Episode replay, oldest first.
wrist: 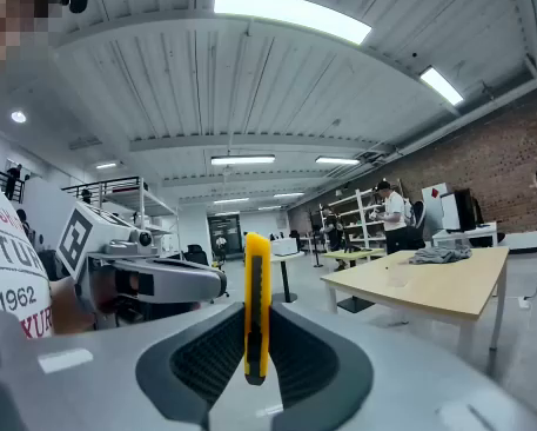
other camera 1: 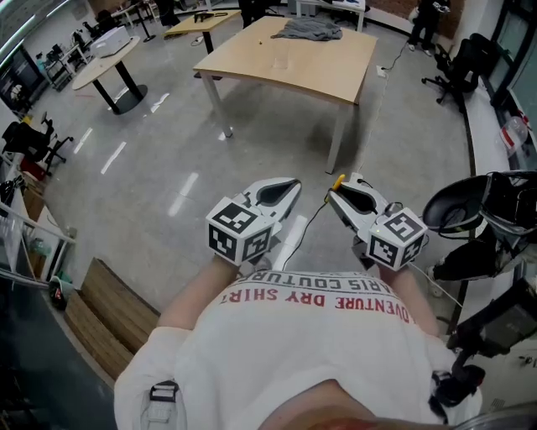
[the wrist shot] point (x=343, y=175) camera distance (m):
5.4
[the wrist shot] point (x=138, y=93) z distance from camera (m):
1.6
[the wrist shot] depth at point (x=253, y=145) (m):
3.2
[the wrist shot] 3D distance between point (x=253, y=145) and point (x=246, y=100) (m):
1.0
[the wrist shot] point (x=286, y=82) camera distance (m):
2.0
